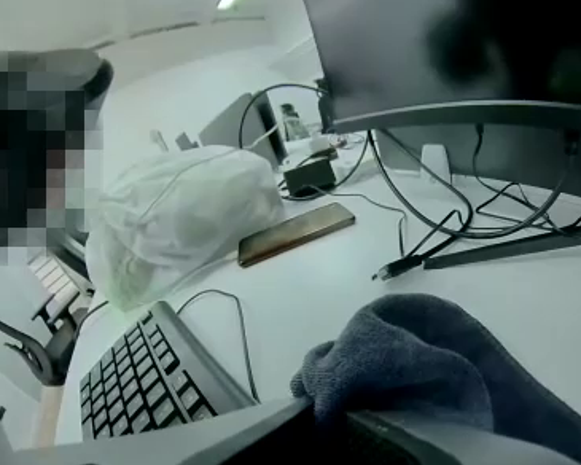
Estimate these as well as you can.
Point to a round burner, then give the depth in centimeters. The camera can't see the round burner from here.
Who's closer to the camera, the spot at pixel (519,212) or the spot at pixel (519,187)? The spot at pixel (519,212), it seems.
Locate the cloth with one point. (443,365)
